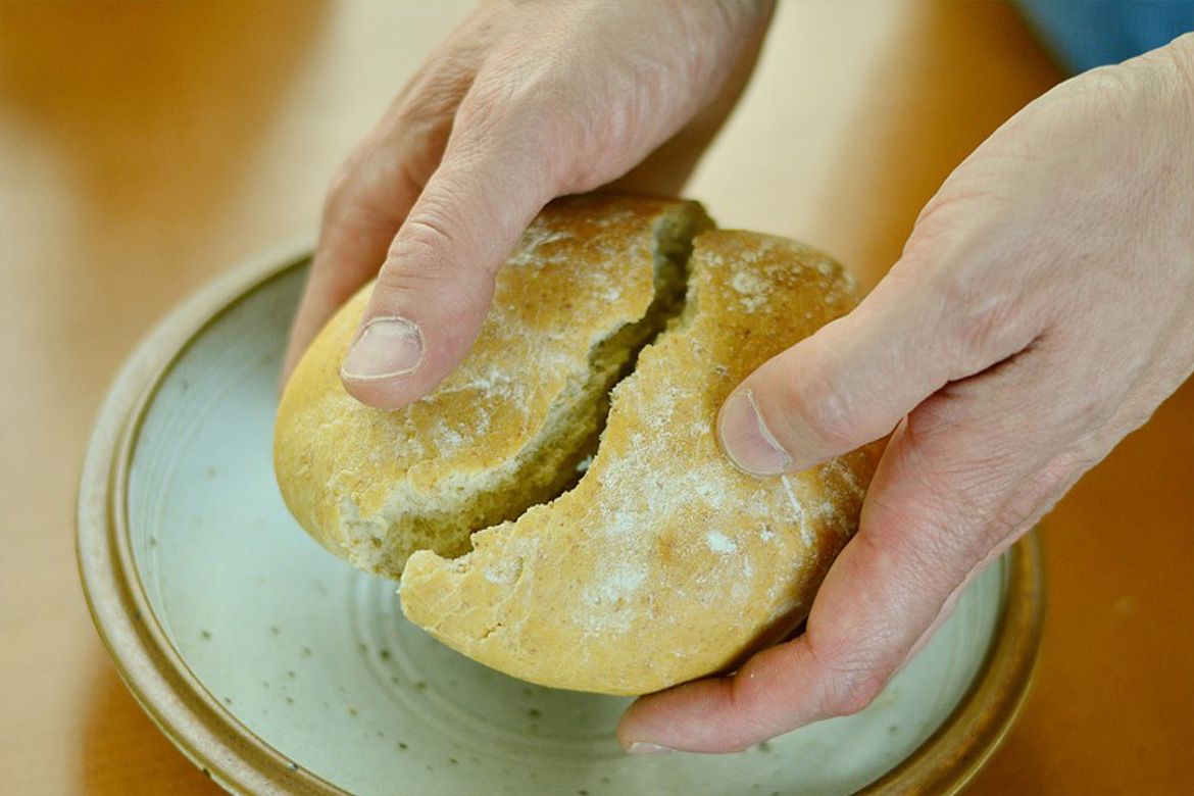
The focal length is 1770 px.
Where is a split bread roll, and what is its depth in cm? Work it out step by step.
Position in the image: (538, 427)
Edge pixels: (328, 546), (852, 302)
Span in the image = √((852 − 328)² + (546 − 302)²) = 578 px
Actual span ≈ 11.5 cm
Depth = focal length × actual span ÷ span in the image = 1770 × 11.5 ÷ 578 = 35.2 cm
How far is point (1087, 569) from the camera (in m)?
0.442
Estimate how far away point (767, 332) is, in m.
0.359
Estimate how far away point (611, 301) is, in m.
0.360
